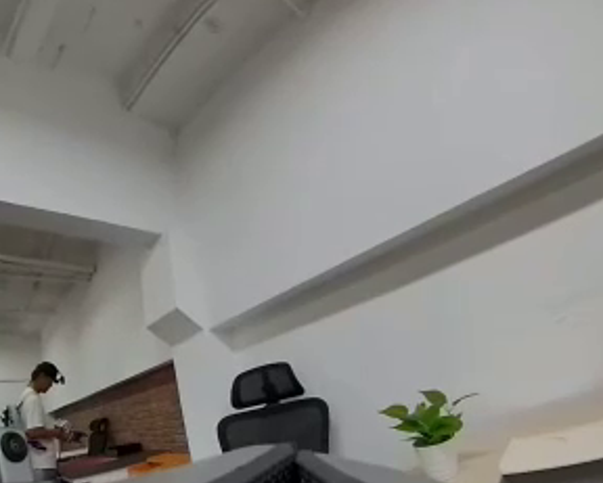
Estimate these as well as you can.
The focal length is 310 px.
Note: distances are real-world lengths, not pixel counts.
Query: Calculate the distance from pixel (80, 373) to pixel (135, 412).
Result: 148.1 centimeters
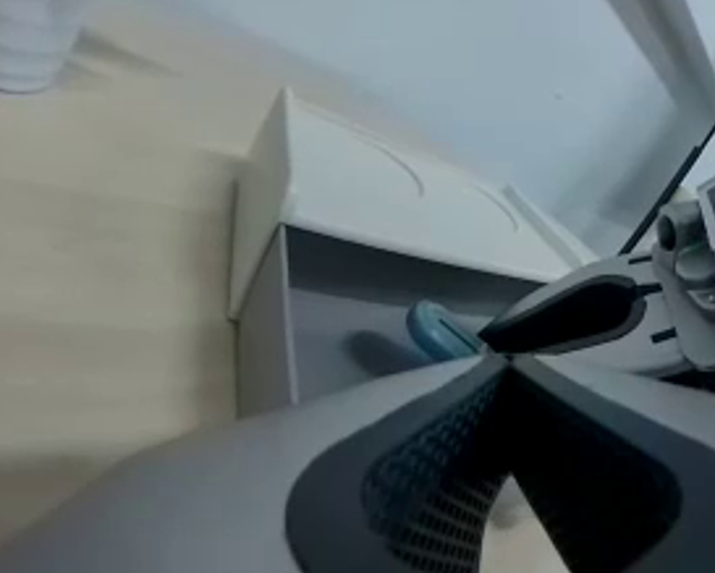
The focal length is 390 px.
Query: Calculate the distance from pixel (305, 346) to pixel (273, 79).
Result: 47.8 centimeters
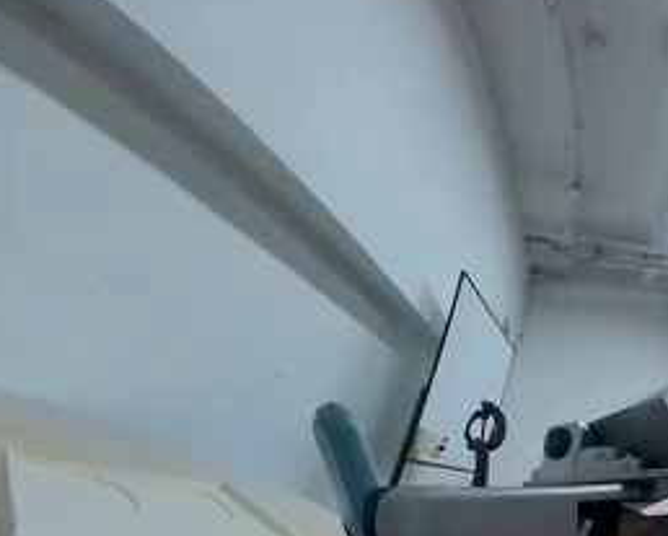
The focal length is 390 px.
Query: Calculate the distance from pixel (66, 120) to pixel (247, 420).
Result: 96.4 centimeters
